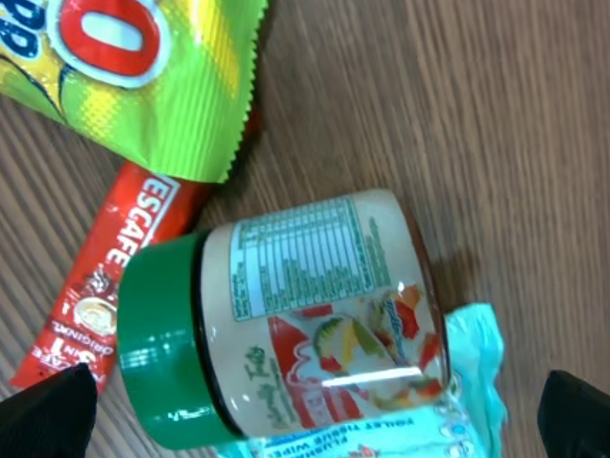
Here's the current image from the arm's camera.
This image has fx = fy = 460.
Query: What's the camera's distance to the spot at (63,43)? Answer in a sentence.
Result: The camera depth at the spot at (63,43) is 107 mm.
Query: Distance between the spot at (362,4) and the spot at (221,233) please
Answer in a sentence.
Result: Taking depth into account, the spot at (362,4) and the spot at (221,233) are 84 mm apart.
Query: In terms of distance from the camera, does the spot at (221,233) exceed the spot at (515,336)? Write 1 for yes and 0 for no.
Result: 0
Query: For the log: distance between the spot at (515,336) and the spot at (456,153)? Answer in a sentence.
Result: A straight line from the spot at (515,336) to the spot at (456,153) would be 88 mm long.
